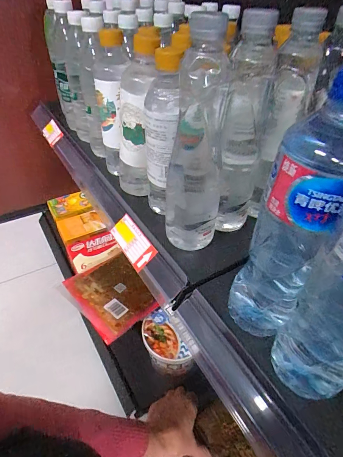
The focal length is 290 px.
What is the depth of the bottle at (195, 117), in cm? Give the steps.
Edges: (207, 11), (187, 250)
Physical span ≈ 26.0 cm
Span in the image = √((207 − 187)² + (250 − 11)²) = 240 px
Depth = focal length × physical span ÷ span in the image = 290 × 26.0 ÷ 240 = 31.4 cm
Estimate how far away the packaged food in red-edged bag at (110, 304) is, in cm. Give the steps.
Edges: (75, 274), (121, 335)
Physical span ≈ 14.6 cm
Span in the image = √((121 − 75)² + (335 − 274)²) = 76 px
Depth = focal length × physical span ÷ span in the image = 290 × 14.6 ÷ 76 = 55.7 cm
